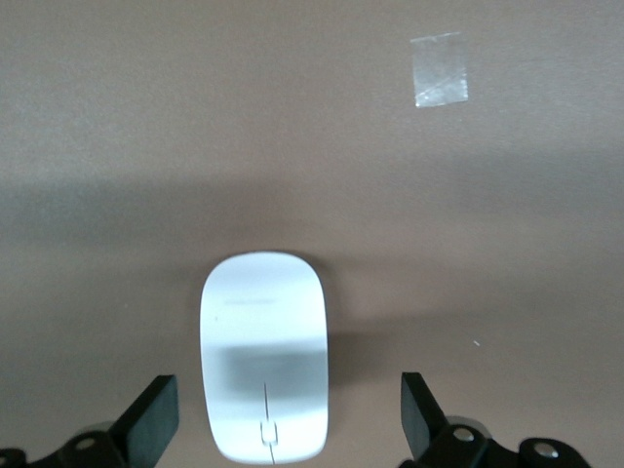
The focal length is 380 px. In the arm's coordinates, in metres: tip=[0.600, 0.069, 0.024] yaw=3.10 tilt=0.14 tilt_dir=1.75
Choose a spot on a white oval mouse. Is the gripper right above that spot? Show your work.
White oval mouse: at (263, 324)
Spot straight below the gripper: (292, 359)
Gap right in the image ≈ -0.014 m
Gap up in the image ≈ 0.018 m
Image right, in the arm's axes = (cos(yaw), sin(yaw)) = (cos(3.10), sin(3.10)) = (-0.999, 0.042)
Image up, in the arm's axes = (-sin(yaw), cos(yaw)) = (-0.042, -0.999)
Move = gap right × image right + gap up × image up = -0.014 × (-0.999, 0.042) + 0.018 × (-0.042, -0.999) = (0.013, -0.019) m
Target = tip + move = (0.600, 0.069) + (0.013, -0.019) = (0.613, 0.050) m
Length of the move = √(0.013² + (-0.019)²) = 0.023 m
Lined up (within 0.02 m)? 0.023 ≥ 0.02, so no
